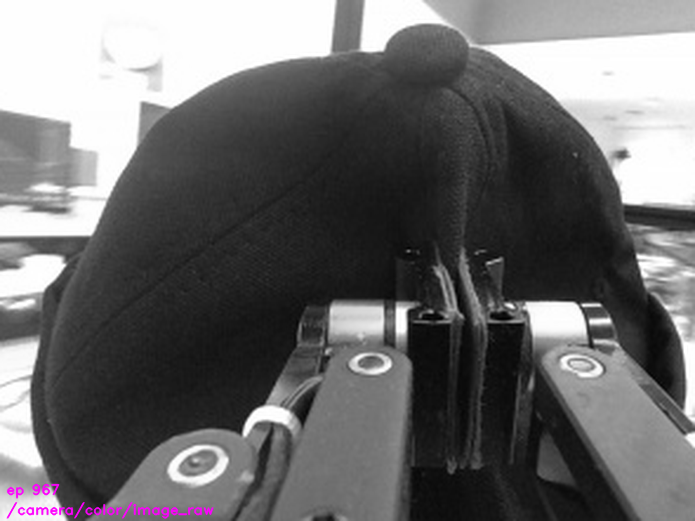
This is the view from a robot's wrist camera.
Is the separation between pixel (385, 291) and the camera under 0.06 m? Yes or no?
no

